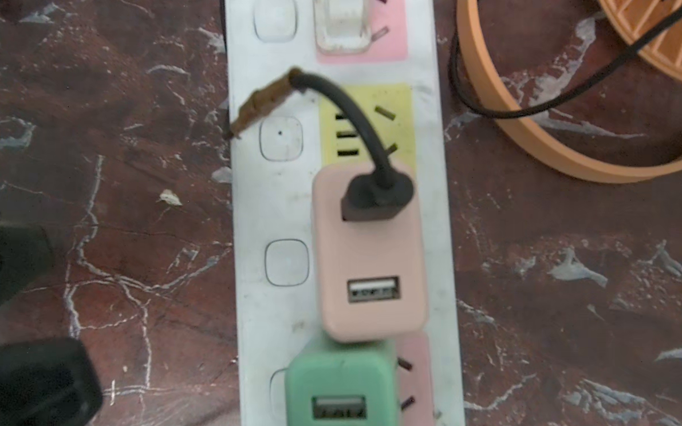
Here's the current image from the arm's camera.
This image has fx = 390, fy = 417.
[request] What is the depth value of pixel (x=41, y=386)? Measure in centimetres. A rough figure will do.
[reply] Approx. 6 centimetres
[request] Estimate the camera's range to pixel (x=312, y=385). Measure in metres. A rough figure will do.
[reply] Approx. 0.09 metres
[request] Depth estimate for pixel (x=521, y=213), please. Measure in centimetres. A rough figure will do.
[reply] Approx. 17 centimetres
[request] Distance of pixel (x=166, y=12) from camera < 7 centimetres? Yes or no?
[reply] No
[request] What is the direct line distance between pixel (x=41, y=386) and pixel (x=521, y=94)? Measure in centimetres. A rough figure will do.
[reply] Approx. 19 centimetres
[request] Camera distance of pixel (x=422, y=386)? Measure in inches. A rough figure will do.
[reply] Approx. 5 inches
